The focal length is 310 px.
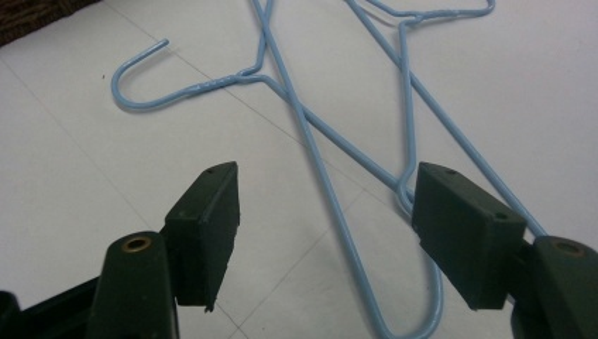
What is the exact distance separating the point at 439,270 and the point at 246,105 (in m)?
0.147

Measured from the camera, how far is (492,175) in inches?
6.65

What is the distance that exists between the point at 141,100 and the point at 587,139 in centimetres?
28.1

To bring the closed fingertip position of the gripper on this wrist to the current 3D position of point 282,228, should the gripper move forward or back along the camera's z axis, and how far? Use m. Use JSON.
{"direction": "forward", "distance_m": 0.044}

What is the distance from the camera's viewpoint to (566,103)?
7.76 inches

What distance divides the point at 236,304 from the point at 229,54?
0.574 ft

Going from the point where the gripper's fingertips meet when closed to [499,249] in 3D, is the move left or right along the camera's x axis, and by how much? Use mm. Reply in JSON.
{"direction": "right", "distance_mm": 36}

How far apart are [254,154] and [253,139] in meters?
0.012

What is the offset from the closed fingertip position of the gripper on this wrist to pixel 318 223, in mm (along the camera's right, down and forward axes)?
(1, 22, 44)

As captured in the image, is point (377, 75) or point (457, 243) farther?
point (377, 75)

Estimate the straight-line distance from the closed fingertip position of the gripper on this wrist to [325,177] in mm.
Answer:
58

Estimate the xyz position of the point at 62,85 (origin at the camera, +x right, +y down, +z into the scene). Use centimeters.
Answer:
(-16.7, -5.9, 21.5)

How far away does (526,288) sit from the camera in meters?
0.062

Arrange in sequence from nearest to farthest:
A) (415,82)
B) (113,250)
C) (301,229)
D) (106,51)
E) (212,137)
1. (113,250)
2. (301,229)
3. (212,137)
4. (415,82)
5. (106,51)

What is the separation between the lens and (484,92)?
0.204 m

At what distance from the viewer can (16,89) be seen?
0.214 m

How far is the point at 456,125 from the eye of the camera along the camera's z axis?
0.621ft

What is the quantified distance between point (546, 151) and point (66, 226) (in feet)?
0.884

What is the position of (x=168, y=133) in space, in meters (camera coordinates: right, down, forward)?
(-0.081, -0.022, 0.190)

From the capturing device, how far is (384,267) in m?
0.144

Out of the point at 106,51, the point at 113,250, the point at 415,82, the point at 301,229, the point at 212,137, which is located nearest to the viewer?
the point at 113,250

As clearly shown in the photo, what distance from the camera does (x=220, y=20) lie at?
0.829 ft

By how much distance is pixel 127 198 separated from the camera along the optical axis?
16.7cm

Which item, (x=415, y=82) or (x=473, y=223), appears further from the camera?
(x=415, y=82)

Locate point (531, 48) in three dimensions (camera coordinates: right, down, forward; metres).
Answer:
(0.174, -0.090, 0.227)

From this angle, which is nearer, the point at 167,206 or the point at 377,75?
the point at 167,206

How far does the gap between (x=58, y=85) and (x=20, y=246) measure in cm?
12.0
